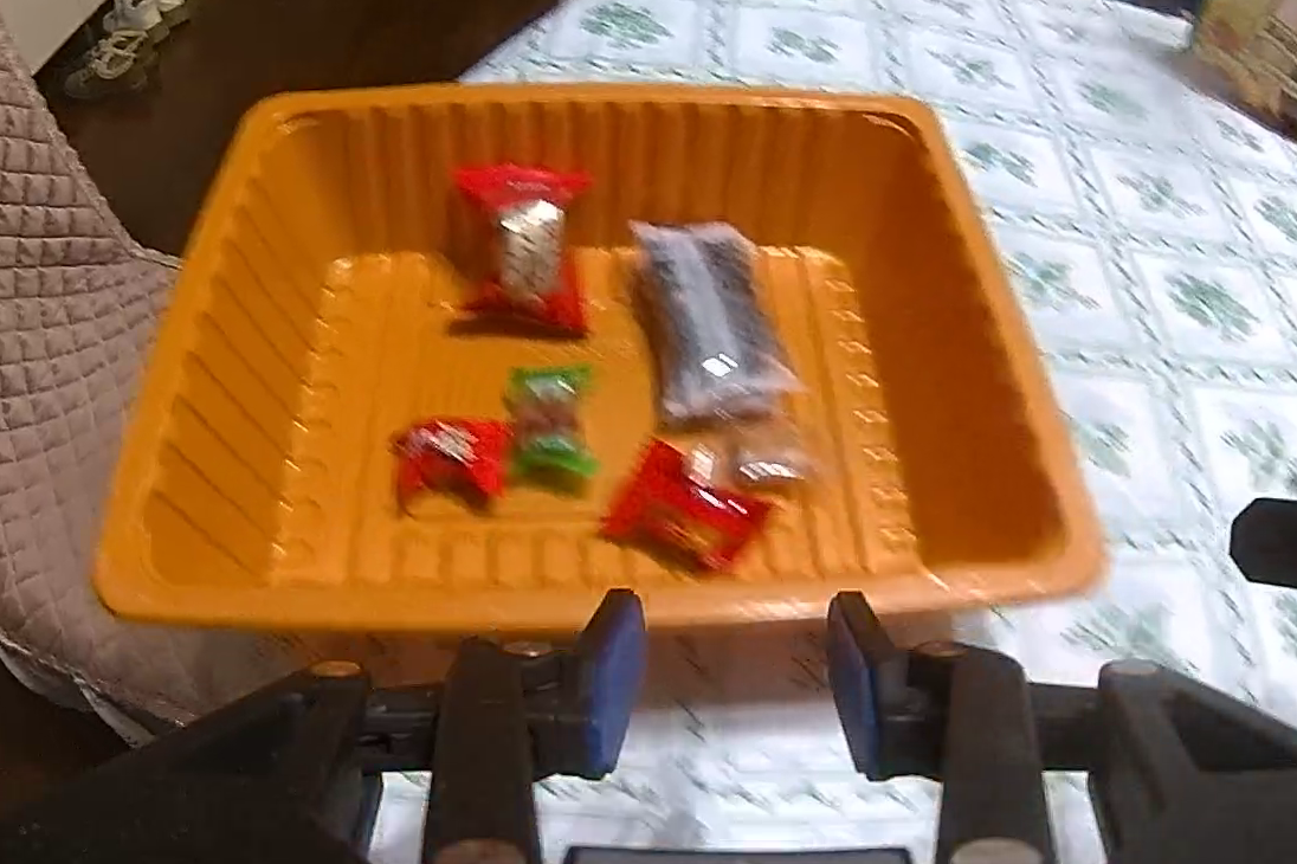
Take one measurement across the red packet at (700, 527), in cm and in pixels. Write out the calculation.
Physical size ≈ 4.2 cm
Endpoints: (625, 484), (741, 551)
Size in the image = sqrt((741 - 625)^2 + (551 - 484)^2) = 134 px
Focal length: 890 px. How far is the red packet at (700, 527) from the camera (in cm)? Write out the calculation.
Distance from the camera = focal length * physical size / size in the image = 890 * 4.2 / 134 = 27.9 cm
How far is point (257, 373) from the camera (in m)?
0.265
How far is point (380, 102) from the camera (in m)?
0.300
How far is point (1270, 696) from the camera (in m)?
0.271
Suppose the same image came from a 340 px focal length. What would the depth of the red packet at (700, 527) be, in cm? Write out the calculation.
Distance from the camera = focal length * physical size / size in the image = 340 * 4.2 / 134 = 10.7 cm
